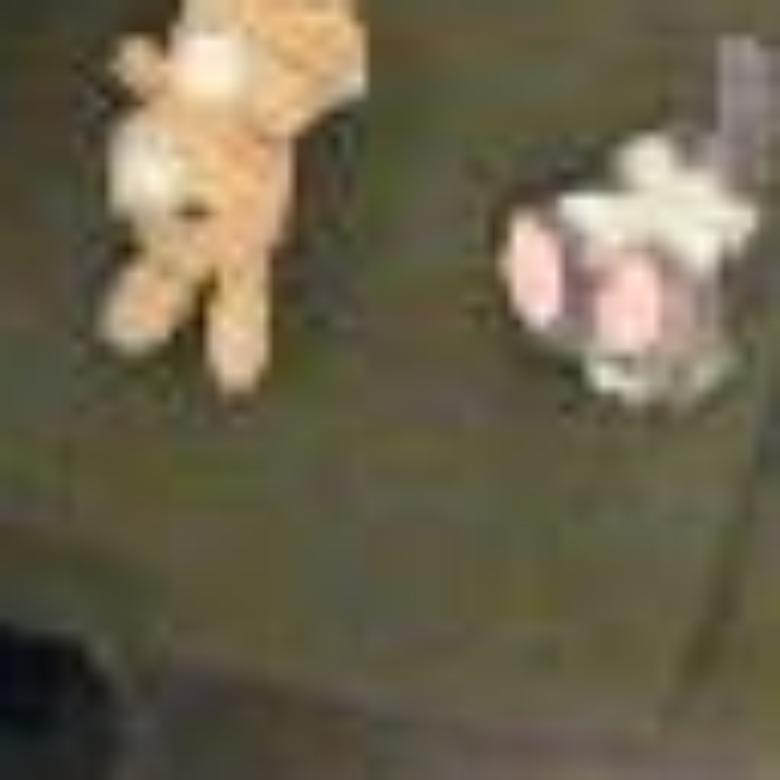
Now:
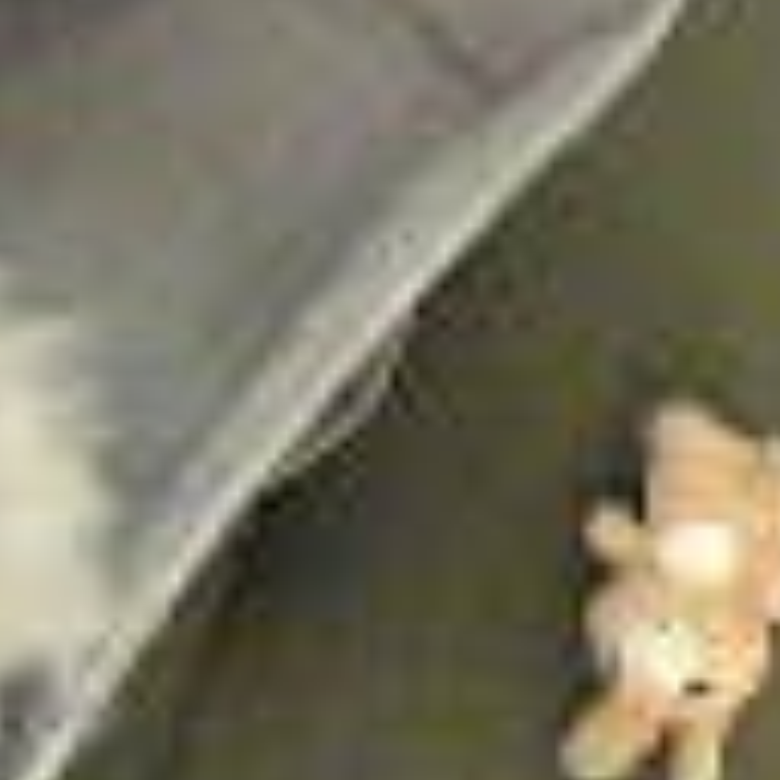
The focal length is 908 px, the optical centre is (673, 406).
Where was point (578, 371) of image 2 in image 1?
out of view
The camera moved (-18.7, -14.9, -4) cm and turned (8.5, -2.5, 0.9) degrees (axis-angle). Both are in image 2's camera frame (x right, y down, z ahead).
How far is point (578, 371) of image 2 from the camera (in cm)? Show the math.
Same point in image 1: out of view, so can't triangulate
Depth ≈ 44.4 cm
